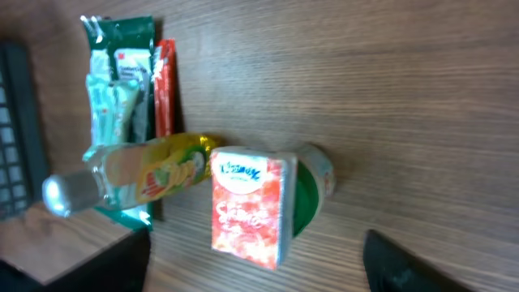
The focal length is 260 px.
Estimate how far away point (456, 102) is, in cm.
19.7
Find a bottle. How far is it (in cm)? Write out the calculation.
Pixel: (134, 173)
Opposite edges: (125, 144), (136, 205)
Apparent size = √((136 - 125)² + (205 - 144)²) = 62 px
Physical size ≈ 5.4 cm
Distance = focal length · physical size / apparent size = 260 · 5.4 / 62 = 22.6 cm
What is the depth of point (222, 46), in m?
0.289
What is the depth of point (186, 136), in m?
0.285
